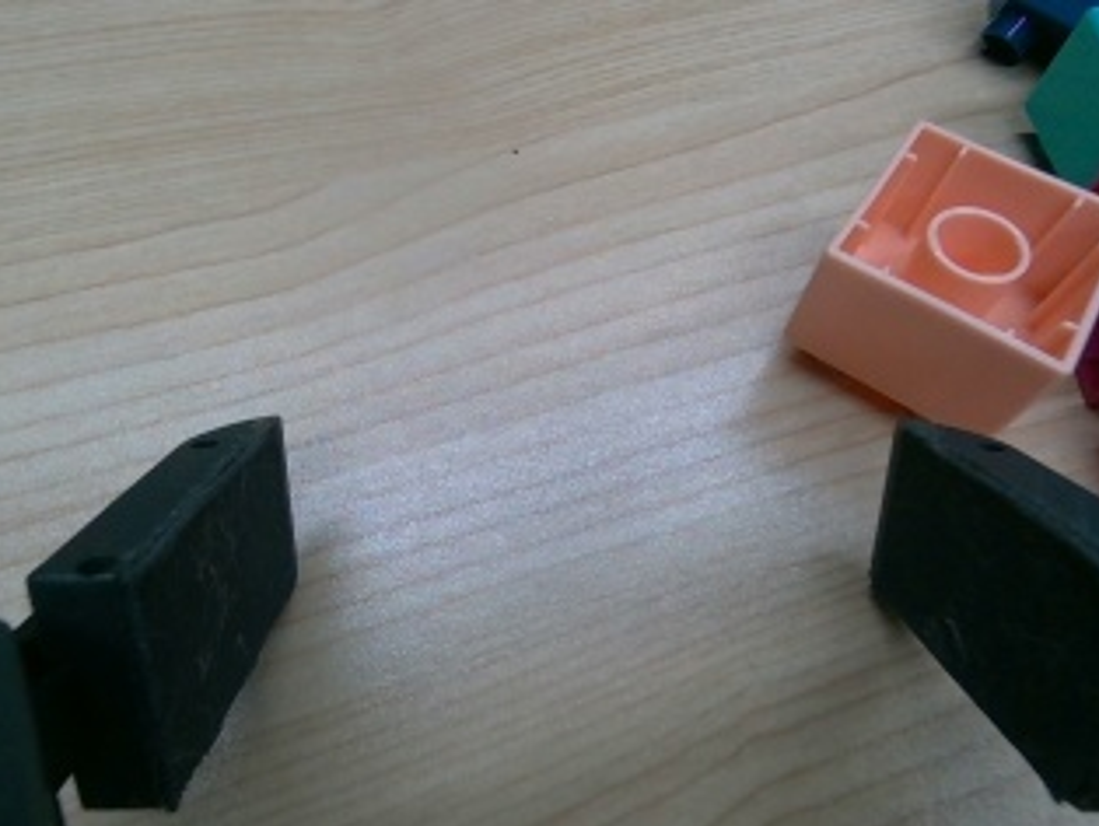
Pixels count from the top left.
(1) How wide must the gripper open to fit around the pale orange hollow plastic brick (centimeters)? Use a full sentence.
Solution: Measured across, the pale orange hollow plastic brick comes to 3.1 cm.
